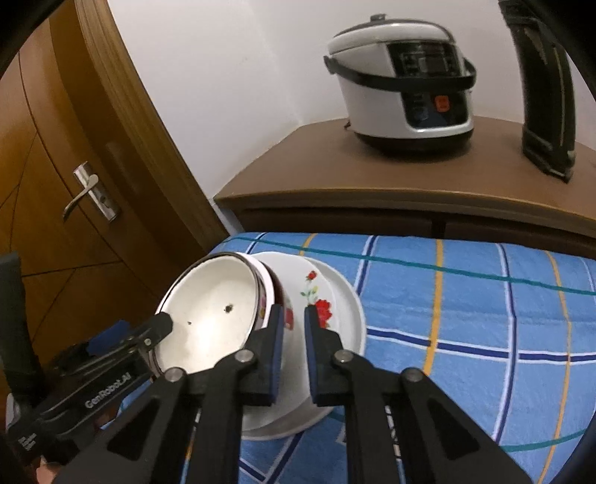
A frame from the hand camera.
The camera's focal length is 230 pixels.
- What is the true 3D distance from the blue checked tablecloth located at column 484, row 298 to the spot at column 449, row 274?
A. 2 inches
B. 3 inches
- A. 2 inches
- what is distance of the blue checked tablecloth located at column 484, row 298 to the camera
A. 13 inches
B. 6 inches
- B. 6 inches
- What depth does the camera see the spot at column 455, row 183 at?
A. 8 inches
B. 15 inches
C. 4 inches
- A. 8 inches
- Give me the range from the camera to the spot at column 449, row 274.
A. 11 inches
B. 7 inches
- B. 7 inches
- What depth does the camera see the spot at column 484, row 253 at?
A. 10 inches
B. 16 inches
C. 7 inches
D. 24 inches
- C. 7 inches
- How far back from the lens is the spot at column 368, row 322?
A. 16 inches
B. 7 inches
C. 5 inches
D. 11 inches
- B. 7 inches
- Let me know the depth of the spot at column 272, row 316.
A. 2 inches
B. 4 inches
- B. 4 inches
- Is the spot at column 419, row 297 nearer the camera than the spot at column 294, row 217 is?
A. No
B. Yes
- B. Yes
